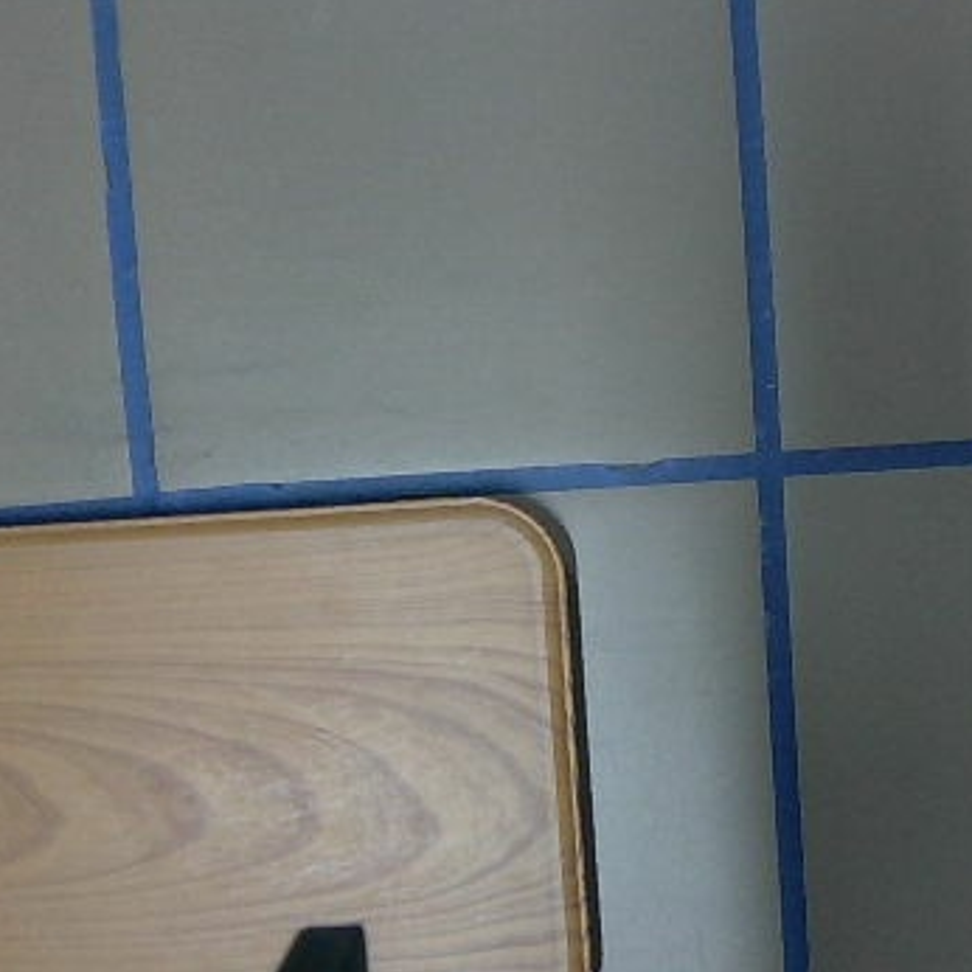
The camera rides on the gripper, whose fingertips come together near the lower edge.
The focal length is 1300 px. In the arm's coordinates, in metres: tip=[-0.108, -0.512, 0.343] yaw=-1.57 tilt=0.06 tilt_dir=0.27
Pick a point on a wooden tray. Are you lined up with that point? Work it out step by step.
Wooden tray: at (102, 754)
Going straight down, the gripper lands at: (702, 584)
Offset right in the picture ≈ -0.237 m
Offset up in the picture ≈ -0.065 m
Picture right, in the arm's axes = (cos(yaw), sin(yaw)) = (cos(-1.57), sin(-1.57)) = (0.001, -1.000)
Picture up, in the arm's axes = (-sin(yaw), cos(yaw)) = (1.000, 0.001)
Move = offset right × picture right + offset up × picture up = -0.237 × (0.001, -1.000) + (-0.065) × (1.000, 0.001) = (-0.065, 0.237) m
Target = tip + move = (-0.108, -0.512) + (-0.065, 0.237) = (-0.173, -0.275) m
Distance to move = √((-0.065)² + 0.237²) = 0.246 m
Lined up (within 0.02 m)? 0.246 ≥ 0.02, so no
